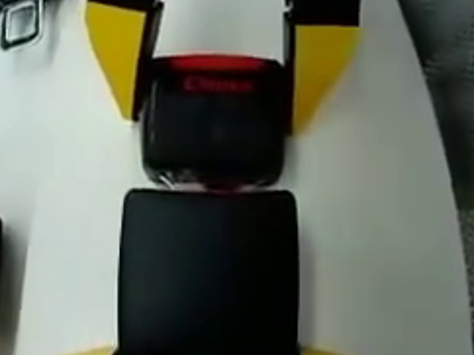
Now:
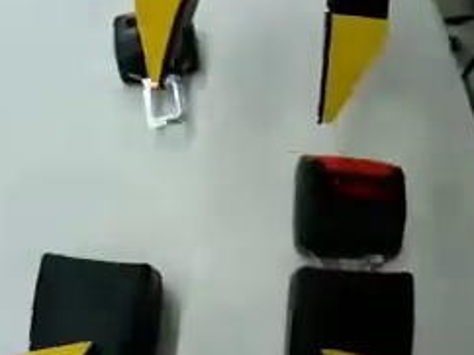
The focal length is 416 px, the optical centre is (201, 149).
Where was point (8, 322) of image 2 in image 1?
out of view
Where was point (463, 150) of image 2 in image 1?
[381, 65]
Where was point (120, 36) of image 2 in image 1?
out of view
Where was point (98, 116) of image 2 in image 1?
out of view
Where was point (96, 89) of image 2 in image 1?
out of view
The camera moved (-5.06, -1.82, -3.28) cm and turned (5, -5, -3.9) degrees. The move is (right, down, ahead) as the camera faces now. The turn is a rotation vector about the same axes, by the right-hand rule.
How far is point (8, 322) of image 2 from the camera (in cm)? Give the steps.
In image 1: out of view, so can't triangulate
Depth ≈ 17.7 cm
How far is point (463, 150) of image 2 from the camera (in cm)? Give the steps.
In image 1: (381, 65)
Lens distortion: too large to triangulate
Depth ≈ 21.1 cm
